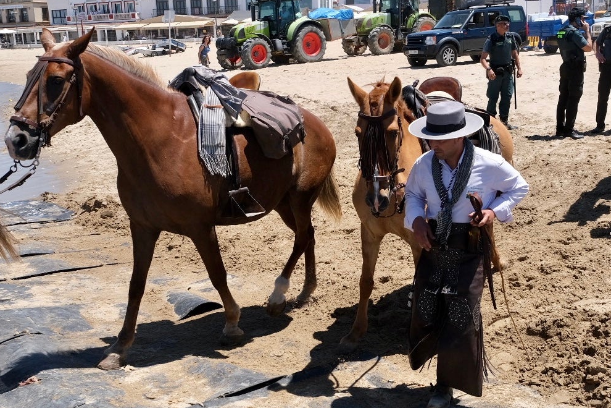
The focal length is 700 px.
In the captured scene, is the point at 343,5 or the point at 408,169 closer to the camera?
the point at 408,169

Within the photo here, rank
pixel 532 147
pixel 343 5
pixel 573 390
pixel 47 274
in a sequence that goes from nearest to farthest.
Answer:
1. pixel 573 390
2. pixel 47 274
3. pixel 532 147
4. pixel 343 5

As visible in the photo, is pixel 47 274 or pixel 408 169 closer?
pixel 408 169

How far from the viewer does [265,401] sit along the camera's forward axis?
4346mm

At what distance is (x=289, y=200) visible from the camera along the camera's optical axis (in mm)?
6221

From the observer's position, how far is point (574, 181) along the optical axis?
324 inches

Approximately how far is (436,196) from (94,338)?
3.18 m

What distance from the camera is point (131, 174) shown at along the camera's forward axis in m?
4.85

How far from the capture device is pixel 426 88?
21.1 feet

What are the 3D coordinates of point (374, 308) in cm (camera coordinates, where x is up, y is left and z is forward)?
(-88, -58, 589)

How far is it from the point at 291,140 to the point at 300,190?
58 cm

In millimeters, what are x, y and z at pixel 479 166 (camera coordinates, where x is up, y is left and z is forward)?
(206, -958, 3877)

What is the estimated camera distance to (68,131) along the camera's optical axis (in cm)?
1729

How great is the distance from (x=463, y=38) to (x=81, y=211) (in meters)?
13.9

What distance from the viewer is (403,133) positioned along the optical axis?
15.3 ft

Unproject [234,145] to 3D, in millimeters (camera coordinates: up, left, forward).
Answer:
(439, 533, 5270)

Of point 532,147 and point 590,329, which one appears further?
point 532,147

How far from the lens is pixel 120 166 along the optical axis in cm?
490

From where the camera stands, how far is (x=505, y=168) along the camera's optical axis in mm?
3891

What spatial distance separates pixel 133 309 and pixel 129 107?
1484mm

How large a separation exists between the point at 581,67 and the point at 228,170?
7.29m

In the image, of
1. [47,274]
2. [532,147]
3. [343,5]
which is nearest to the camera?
[47,274]

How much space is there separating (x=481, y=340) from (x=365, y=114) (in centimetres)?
150
